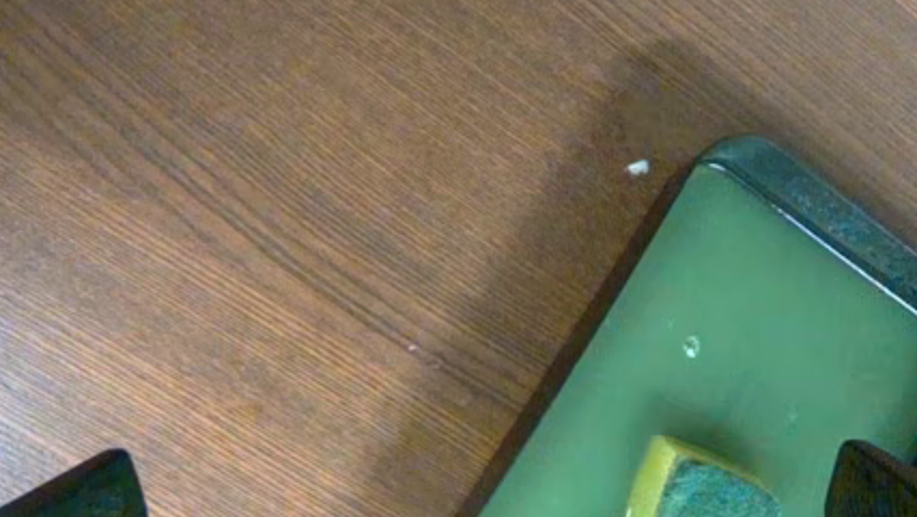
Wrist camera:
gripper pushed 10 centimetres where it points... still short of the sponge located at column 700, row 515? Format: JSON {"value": true}
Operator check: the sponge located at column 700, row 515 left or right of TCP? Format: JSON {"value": "right"}
